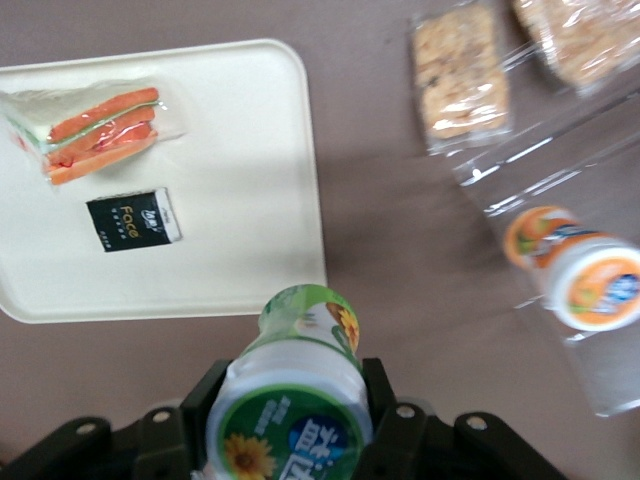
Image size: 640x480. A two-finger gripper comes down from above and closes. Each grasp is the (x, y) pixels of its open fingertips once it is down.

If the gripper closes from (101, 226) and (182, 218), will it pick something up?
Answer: Yes

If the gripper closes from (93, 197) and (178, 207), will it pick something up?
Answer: Yes

